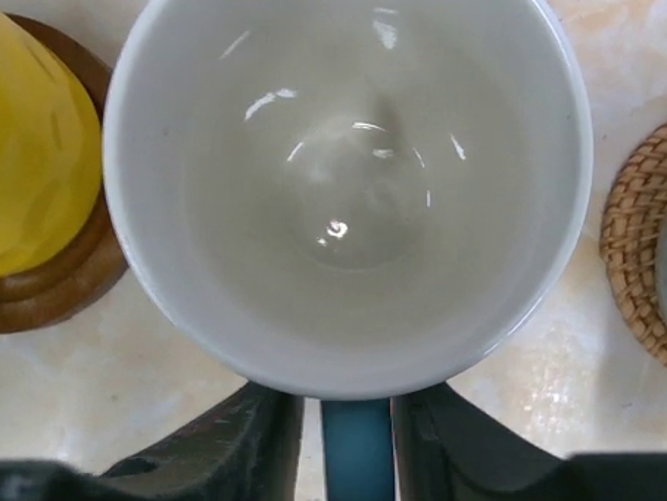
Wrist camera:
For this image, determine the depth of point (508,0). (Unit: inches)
3.9 inches.

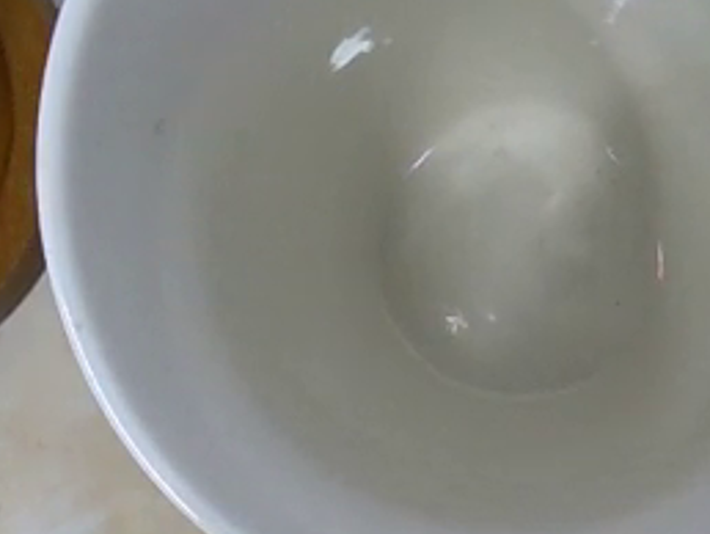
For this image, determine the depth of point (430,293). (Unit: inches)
5.7 inches.

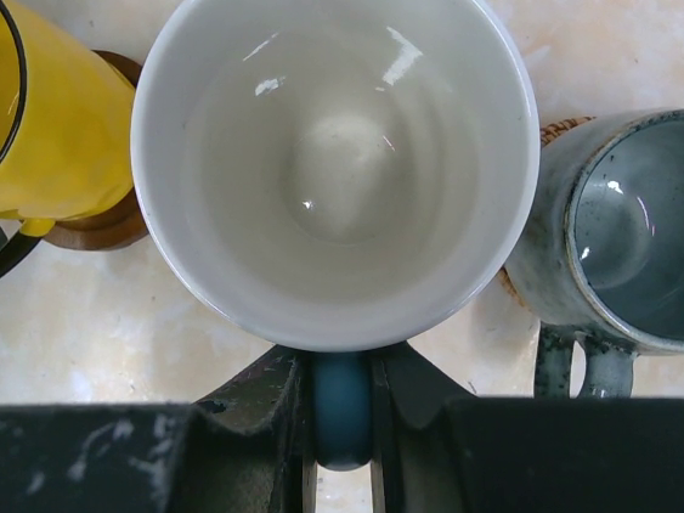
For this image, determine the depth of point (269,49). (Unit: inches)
4.4 inches.

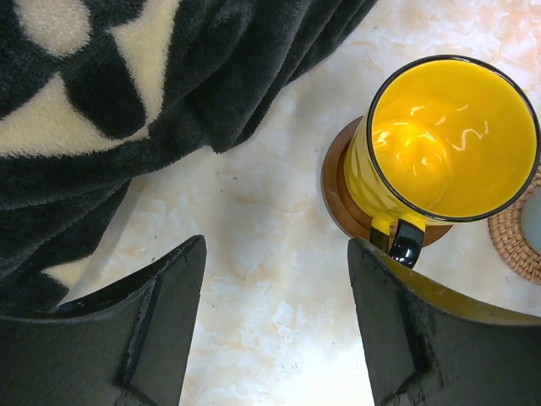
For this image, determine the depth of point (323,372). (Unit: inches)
9.5 inches.

